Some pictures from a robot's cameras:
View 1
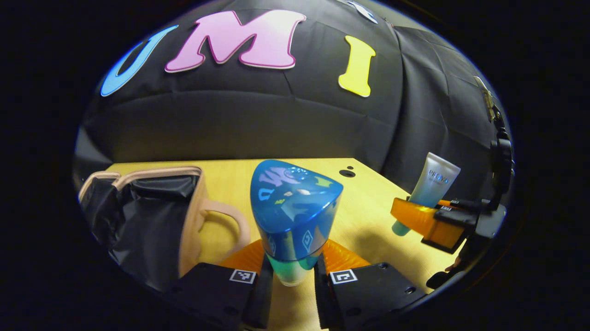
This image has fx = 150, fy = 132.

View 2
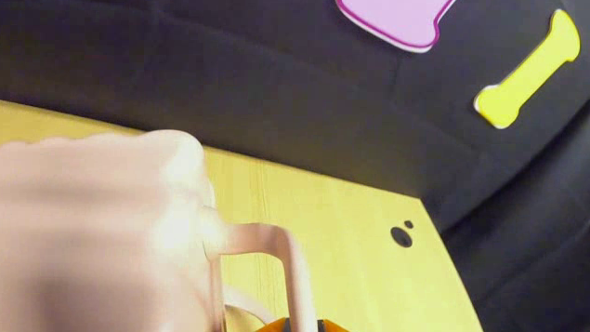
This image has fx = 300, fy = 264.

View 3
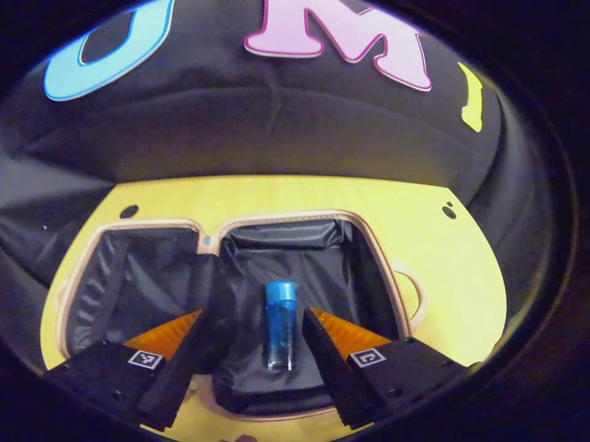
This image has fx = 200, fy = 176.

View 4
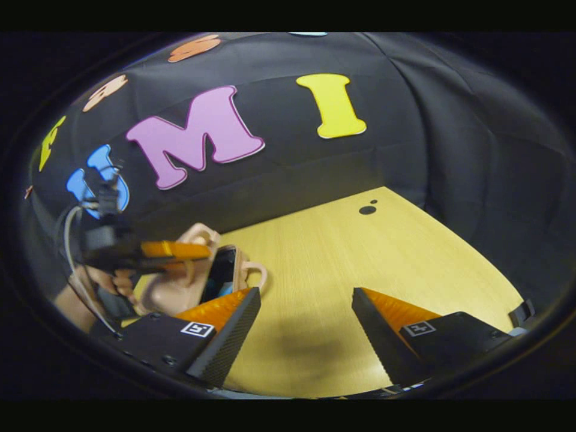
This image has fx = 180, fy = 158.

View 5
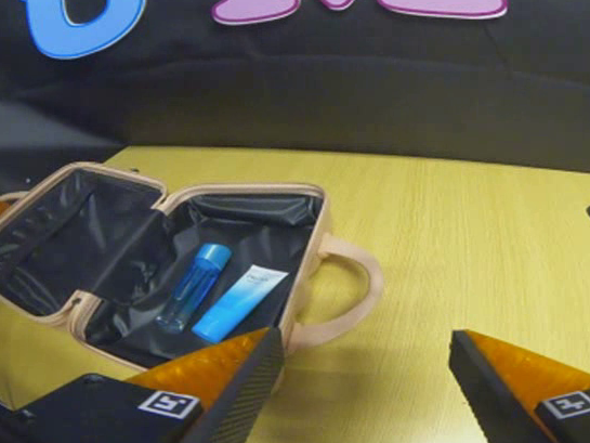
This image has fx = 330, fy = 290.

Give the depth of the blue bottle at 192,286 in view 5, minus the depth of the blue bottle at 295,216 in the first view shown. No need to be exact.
31 centimeters
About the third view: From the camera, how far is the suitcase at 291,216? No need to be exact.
30 centimeters
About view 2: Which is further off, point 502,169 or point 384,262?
point 502,169
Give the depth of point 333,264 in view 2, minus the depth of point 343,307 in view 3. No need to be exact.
19 centimeters
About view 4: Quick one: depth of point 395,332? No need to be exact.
6 centimeters
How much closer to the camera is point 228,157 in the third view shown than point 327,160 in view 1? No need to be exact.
16 centimeters
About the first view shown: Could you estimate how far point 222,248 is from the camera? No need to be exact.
16 centimeters
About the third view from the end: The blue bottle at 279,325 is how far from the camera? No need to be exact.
21 centimeters
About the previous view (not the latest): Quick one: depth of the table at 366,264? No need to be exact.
37 centimeters
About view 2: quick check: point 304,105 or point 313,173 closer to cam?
point 304,105
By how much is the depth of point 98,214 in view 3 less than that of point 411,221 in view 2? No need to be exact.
28 centimeters
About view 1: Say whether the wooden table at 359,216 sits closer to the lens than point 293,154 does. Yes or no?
yes
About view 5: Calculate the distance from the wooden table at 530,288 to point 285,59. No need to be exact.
49 centimeters
